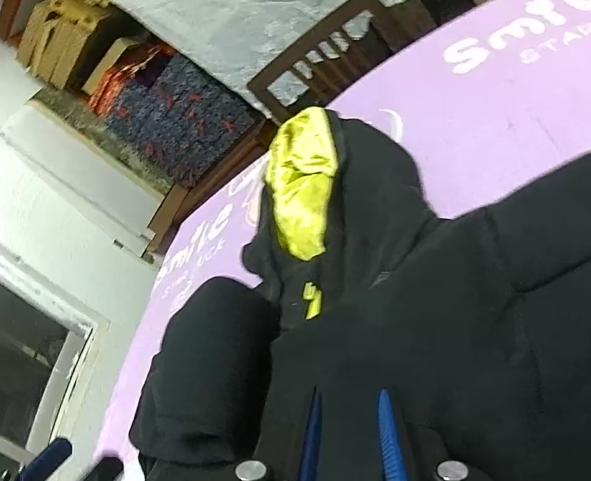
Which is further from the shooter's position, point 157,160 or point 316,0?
point 157,160

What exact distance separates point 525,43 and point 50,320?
1.50 meters

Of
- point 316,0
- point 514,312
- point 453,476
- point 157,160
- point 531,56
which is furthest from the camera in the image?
point 157,160

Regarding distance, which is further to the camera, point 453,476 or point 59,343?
point 59,343

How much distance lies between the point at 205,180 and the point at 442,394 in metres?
1.41

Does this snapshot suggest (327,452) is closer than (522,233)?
No

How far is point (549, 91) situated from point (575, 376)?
0.21 metres

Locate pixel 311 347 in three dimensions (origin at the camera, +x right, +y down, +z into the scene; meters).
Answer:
(0.008, 0.060, 0.210)

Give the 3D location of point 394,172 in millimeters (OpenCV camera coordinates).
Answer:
(70, -50, 270)

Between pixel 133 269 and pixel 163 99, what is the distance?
2.110ft

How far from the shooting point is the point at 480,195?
0.689 feet

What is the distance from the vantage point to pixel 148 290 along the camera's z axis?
140.1 centimetres

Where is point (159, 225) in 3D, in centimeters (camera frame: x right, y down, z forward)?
(-53.9, -7.3, 146.2)

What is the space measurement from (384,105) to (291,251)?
20.5 centimetres

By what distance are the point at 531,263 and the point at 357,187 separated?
0.17 meters

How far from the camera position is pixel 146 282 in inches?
55.47

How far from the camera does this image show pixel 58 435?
995mm

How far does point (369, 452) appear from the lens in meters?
0.15

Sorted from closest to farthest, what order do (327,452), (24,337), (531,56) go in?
1. (327,452)
2. (531,56)
3. (24,337)

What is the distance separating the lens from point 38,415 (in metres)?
1.01

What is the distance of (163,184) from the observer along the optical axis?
61.39 inches

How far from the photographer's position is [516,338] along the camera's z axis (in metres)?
0.12

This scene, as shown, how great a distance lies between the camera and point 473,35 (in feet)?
1.13
